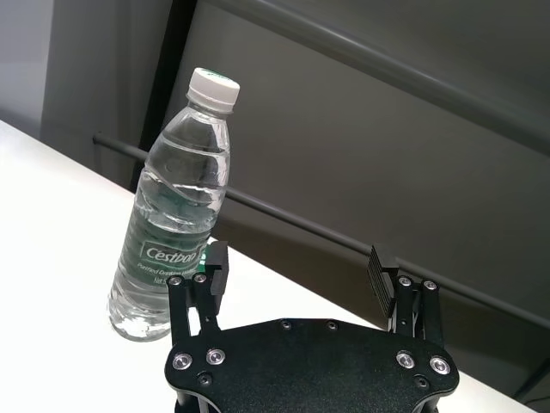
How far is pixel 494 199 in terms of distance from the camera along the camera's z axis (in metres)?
0.81

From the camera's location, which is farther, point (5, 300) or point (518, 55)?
point (518, 55)

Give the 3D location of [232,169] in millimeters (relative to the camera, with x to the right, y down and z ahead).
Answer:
(-116, -107, 885)

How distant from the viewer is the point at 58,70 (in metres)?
0.52

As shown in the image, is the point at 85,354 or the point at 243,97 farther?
the point at 243,97

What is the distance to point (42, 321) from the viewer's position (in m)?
0.27

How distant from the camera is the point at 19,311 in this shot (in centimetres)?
26.6

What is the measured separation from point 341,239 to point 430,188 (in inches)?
11.40

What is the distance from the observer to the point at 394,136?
794mm

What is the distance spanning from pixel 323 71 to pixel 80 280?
65.7cm

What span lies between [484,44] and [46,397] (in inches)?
35.35

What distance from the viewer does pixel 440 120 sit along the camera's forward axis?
76.7 centimetres

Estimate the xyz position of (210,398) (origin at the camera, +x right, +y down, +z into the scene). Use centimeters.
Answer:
(-1.8, 5.1, 9.1)

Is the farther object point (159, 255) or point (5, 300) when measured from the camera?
point (5, 300)

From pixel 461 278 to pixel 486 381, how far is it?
371 millimetres

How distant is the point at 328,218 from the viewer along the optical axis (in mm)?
895

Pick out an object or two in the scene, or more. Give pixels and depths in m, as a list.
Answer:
- bottle [175, 233]: 0.230 m

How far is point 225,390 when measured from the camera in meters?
0.09
